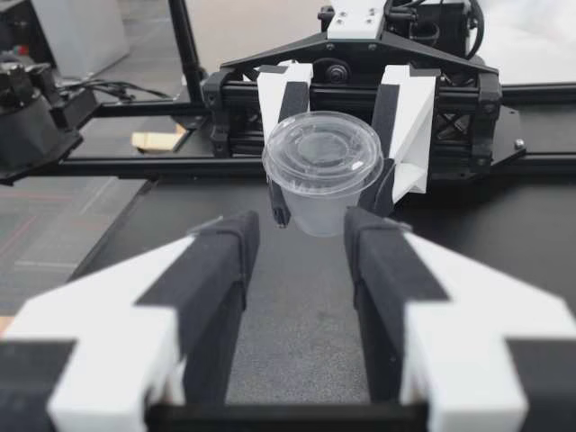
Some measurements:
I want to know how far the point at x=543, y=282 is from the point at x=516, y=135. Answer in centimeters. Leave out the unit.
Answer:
23.9
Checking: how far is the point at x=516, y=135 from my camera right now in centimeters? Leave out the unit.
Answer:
64.9
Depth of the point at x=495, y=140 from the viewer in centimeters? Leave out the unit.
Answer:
64.3
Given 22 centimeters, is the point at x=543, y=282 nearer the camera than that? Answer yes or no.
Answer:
No
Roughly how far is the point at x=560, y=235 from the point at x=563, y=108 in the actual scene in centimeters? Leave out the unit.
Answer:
29.1
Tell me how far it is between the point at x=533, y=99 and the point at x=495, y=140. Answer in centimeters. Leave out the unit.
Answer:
16.5
